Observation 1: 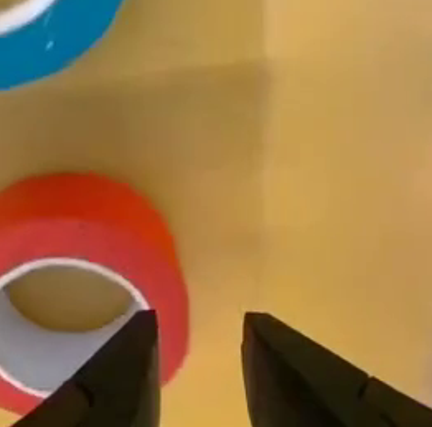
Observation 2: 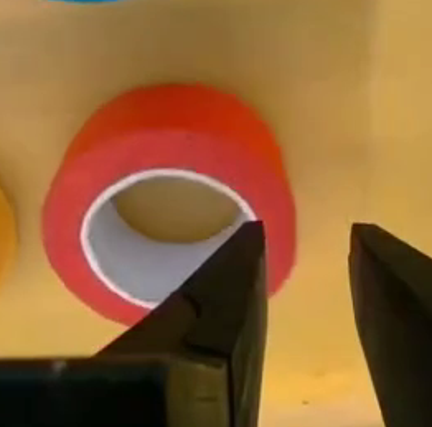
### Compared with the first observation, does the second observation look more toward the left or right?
left

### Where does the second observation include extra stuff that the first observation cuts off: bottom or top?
bottom

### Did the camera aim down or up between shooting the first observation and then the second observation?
down

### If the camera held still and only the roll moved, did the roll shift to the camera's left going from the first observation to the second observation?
no

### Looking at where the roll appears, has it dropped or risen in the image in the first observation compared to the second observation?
dropped

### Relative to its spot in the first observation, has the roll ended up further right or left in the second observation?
right

